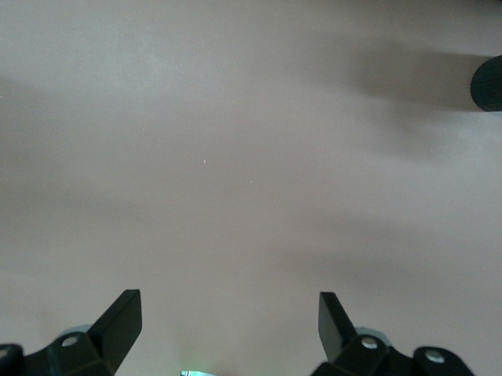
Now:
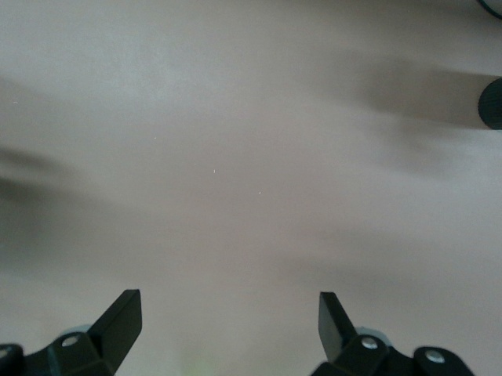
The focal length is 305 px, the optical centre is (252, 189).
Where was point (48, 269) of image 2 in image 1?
[41, 265]
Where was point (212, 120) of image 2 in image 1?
[200, 109]
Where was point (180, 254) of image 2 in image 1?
[173, 246]
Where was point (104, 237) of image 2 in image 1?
[96, 231]
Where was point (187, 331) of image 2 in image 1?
[182, 323]
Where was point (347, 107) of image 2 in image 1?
[338, 93]
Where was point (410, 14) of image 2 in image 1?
out of view
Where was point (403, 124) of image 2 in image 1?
[395, 109]
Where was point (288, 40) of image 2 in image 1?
[275, 25]
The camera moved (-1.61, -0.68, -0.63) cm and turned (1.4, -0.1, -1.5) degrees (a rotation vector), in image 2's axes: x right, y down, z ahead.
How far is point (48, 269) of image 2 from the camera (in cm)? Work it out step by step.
Same point in image 1: (41, 265)
Lens distortion: small
With the camera's turn undone = (41, 265) rotated by (-1.4, 0.1, 1.5) degrees = (38, 267)
Parallax in x = 38 - 48 = -10 px
Pixels from centre = 38 - 252 = -214 px
Depth = (focal length · move right - pixels from centre · move ahead) / parallax = (305 · (-1.61) - (-214) · (-0.63)) / (-10) = (-491.05 - 134.82) / (-10) = -625.87 / (-10) = 62.6 cm
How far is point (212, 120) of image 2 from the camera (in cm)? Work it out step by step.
Same point in image 1: (200, 109)
Lens distortion: small
With the camera's turn undone = (200, 109) rotated by (-1.4, 0.1, 1.5) degrees = (203, 116)
Parallax in x = 203 - 212 = -9 px, too small to triangulate
Depth by eye ≈ 57.9 cm
